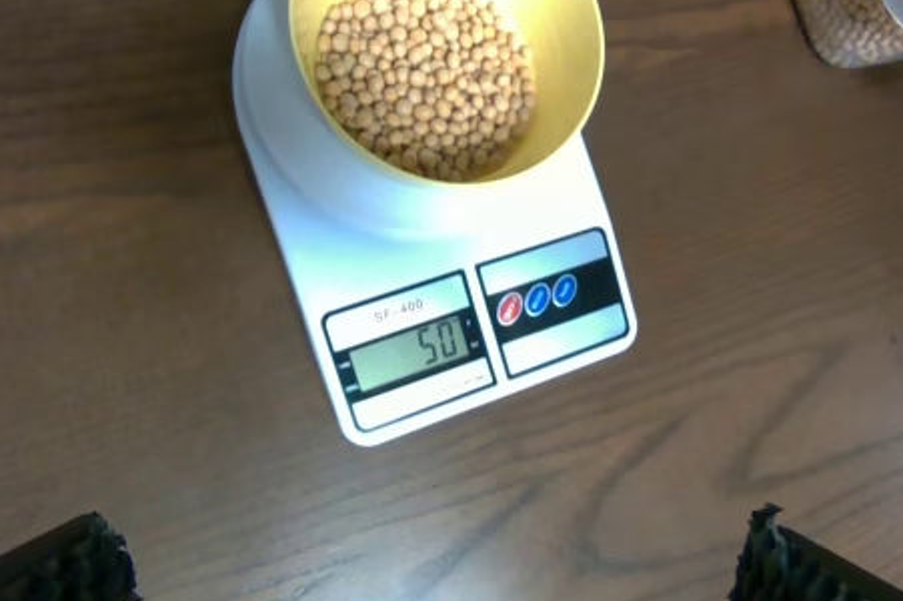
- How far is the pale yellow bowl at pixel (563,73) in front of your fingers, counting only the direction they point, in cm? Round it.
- 22cm ahead.
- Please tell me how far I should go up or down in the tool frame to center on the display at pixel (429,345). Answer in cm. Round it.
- The gripper should go 6cm down.
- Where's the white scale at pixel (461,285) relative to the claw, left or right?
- Going by the photo, right.
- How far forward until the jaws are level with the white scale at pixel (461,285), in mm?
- 203mm or so.
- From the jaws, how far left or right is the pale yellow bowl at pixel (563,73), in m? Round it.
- It's 0.05m right.
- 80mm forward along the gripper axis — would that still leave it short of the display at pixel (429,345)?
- yes
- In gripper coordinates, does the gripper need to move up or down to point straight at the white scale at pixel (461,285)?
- It's down.
